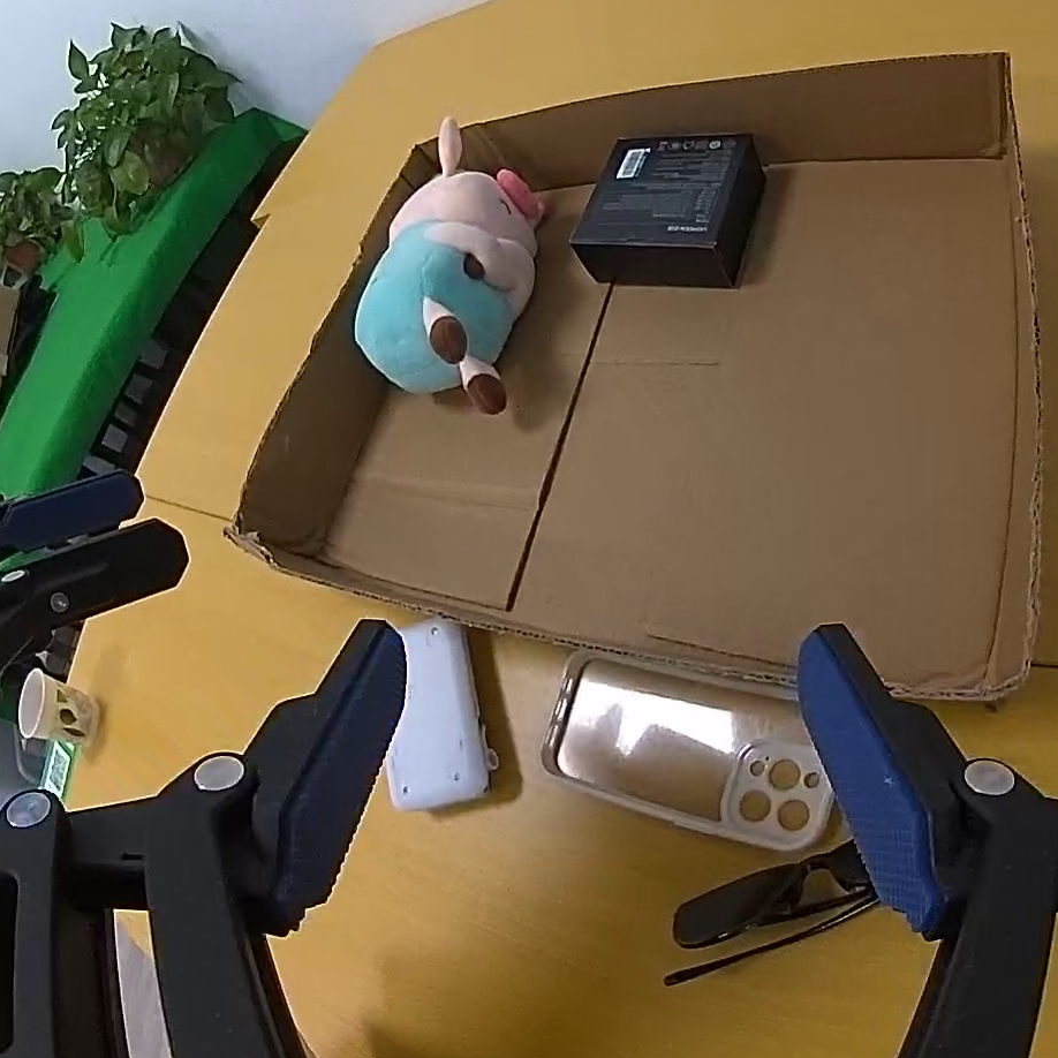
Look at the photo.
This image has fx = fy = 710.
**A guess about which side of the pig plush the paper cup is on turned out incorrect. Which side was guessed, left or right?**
right

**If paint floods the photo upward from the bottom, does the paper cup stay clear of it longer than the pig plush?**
no

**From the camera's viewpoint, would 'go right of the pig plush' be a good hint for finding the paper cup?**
no

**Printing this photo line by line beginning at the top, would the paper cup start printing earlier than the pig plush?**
no

